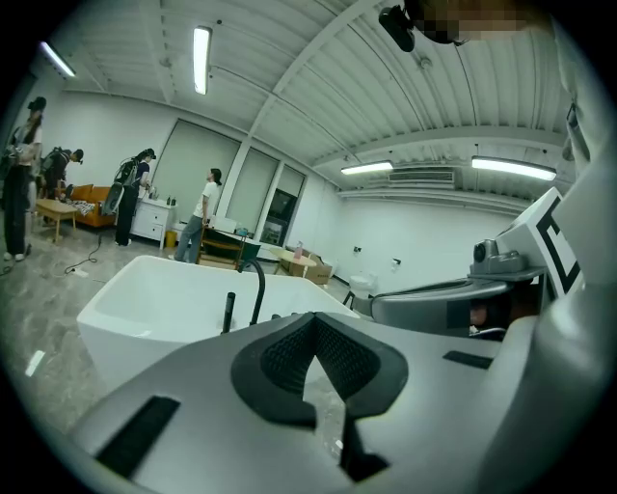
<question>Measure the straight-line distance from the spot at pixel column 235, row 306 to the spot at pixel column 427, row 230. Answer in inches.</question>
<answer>About 138.1 inches</answer>
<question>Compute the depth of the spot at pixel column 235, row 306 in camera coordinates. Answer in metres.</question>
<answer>About 1.056 metres</answer>
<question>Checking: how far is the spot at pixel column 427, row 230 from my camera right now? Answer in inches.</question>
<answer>About 101.1 inches</answer>
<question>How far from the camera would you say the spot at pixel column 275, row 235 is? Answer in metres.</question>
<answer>About 3.815 metres</answer>
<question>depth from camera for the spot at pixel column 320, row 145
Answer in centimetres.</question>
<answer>About 268.0 centimetres</answer>
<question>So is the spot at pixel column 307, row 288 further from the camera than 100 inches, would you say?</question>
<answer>No</answer>
